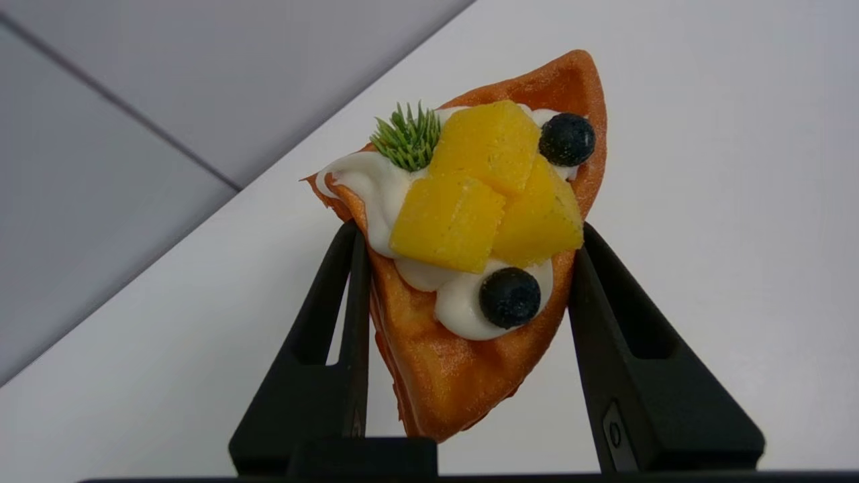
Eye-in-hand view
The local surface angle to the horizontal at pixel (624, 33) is 0 degrees.
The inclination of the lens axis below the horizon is 71 degrees.
